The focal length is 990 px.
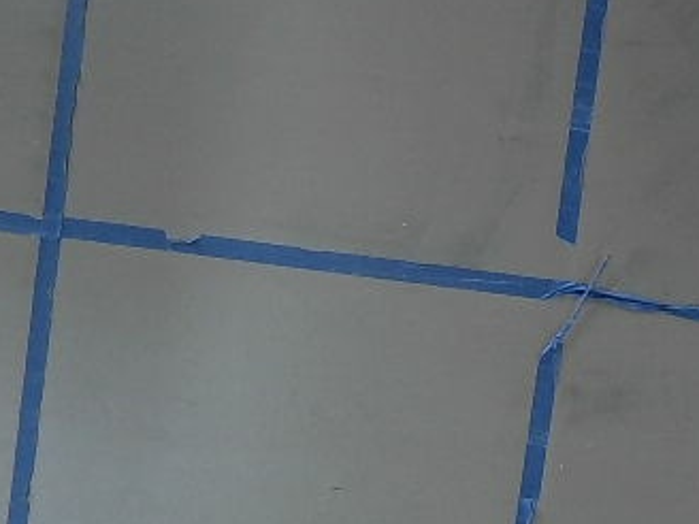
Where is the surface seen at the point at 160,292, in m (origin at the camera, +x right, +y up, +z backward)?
(-0.089, -0.015, -0.478)

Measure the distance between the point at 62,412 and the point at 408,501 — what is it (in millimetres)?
171

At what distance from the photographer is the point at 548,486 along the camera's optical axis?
1.519 ft

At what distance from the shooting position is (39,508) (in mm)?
485

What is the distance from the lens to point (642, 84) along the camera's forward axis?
456mm

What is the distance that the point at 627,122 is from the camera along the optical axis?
0.457 meters

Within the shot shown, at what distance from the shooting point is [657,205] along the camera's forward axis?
0.456 m

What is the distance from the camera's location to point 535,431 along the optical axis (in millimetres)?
463

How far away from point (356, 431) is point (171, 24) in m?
0.210

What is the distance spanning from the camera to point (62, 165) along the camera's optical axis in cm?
48.0

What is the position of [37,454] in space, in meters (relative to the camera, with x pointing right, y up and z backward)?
(-0.150, -0.093, -0.485)

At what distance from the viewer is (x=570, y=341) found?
1.512 ft

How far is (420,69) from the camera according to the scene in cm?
46.5

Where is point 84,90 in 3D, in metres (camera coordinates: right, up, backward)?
(-0.124, 0.080, -0.479)

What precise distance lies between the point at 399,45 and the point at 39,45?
6.66 inches

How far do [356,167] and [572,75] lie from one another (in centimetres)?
10.9

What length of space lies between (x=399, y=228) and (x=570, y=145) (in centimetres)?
8.9

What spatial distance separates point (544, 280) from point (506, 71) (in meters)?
0.099
